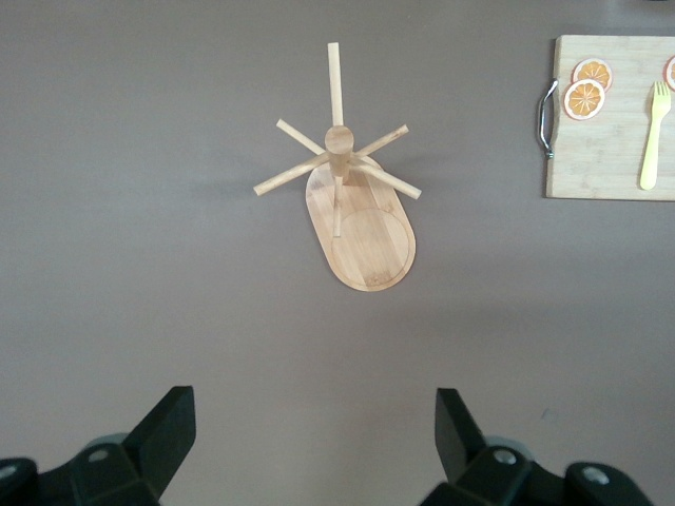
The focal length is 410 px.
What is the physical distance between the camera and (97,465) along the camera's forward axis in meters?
0.103

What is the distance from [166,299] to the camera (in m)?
0.646

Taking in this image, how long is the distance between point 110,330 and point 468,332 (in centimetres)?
57.4

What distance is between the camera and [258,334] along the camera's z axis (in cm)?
65.2

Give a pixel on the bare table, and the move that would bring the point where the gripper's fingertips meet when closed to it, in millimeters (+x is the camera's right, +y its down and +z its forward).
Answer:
(127, 265), offset (-326, -50, 477)

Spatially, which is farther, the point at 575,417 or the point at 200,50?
the point at 575,417

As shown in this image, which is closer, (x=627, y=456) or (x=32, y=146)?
(x=32, y=146)

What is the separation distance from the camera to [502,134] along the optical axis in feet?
2.055

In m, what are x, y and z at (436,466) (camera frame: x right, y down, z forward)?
(0.158, 0.347, 0.674)

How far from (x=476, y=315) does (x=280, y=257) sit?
324mm

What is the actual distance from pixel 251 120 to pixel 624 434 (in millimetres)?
788

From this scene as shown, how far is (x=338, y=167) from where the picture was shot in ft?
1.357

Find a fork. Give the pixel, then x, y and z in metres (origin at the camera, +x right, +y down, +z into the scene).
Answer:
(653, 132), at (0.468, -0.188, 0.607)

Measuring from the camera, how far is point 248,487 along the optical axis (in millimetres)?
677

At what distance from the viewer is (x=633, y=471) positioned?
2.213 feet

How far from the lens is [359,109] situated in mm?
622

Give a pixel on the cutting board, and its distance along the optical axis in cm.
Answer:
[612,158], 61.4 cm

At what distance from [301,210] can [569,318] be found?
0.461 meters

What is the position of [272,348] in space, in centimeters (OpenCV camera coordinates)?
(-10.9, 14.5, 65.4)
